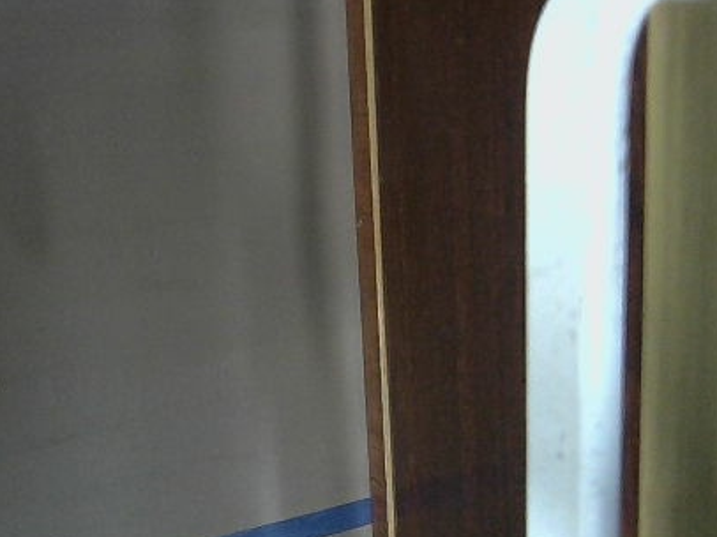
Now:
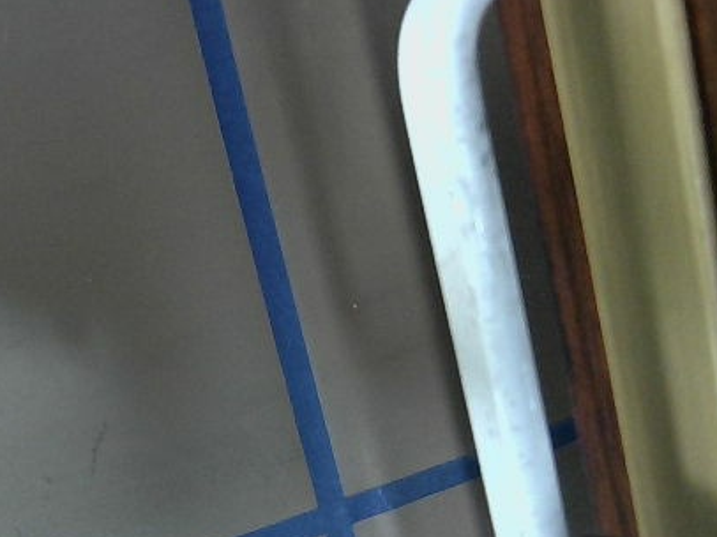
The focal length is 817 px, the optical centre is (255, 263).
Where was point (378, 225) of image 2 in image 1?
[36, 296]
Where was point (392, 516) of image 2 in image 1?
out of view
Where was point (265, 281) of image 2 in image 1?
out of view
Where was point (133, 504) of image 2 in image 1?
out of view
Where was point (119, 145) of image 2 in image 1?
out of view
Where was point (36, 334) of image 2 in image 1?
out of view
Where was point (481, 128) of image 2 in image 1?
moved
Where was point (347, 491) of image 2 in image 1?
out of view
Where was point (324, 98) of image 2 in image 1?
out of view
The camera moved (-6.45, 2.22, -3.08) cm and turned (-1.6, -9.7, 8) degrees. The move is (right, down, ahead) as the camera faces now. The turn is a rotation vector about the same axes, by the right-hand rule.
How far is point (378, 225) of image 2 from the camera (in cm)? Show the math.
Match in image 1: (36, 296)
Lens distortion: small
With the camera's turn undone = (36, 296) rotated by (1.6, 9.7, -8) degrees = (184, 292)
Shift in x = 184 − 378 = -194 px
Pixels from centre = 184 − 255 = -71 px
Depth = (focal length × move right − pixels from centre × move ahead) ÷ shift = (817 × (-6.45) − (-71) × (-3.08)) ÷ (-194) = (-5269.65 − 218.68) ÷ (-194) = -5488.33 ÷ (-194) = 28.3 cm
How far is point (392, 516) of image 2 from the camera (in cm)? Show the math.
Match in image 1: out of view, so can't triangulate
Estimated depth ≈ 29.6 cm
